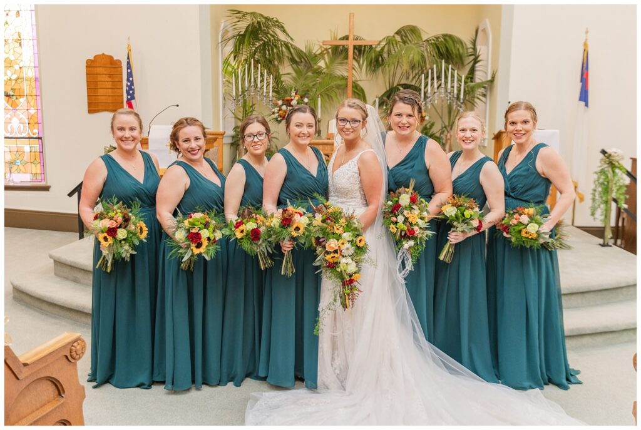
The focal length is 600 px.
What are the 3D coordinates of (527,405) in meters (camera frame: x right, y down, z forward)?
(1.32, 1.21, 3.80)

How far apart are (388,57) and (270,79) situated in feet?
6.64

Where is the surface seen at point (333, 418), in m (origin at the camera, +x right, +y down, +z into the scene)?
(0.08, 1.25, 3.65)

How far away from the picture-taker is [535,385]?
4.29 m

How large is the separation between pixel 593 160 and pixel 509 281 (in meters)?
5.07

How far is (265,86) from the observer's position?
8.78 m

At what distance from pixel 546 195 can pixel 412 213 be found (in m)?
1.13

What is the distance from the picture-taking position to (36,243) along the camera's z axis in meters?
8.95

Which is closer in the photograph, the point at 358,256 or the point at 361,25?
the point at 358,256

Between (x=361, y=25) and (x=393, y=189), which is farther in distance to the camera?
(x=361, y=25)

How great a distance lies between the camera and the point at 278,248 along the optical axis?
421cm

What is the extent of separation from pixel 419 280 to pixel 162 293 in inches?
72.7

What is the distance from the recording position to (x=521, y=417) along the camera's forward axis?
3676 millimetres

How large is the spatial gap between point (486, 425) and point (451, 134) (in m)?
6.23

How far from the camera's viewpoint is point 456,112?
968 cm

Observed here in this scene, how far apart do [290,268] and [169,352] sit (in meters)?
1.05

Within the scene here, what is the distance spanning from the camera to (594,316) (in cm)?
542

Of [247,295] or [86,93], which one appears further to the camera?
[86,93]

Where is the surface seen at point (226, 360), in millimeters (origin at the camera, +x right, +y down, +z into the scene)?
(-684, 1061, 4359)

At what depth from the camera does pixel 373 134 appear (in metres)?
4.05

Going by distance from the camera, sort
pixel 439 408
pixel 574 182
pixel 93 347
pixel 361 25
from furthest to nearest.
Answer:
pixel 361 25 > pixel 574 182 > pixel 93 347 > pixel 439 408

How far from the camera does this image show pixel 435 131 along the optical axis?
9.92 meters

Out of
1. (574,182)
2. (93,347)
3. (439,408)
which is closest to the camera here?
(439,408)
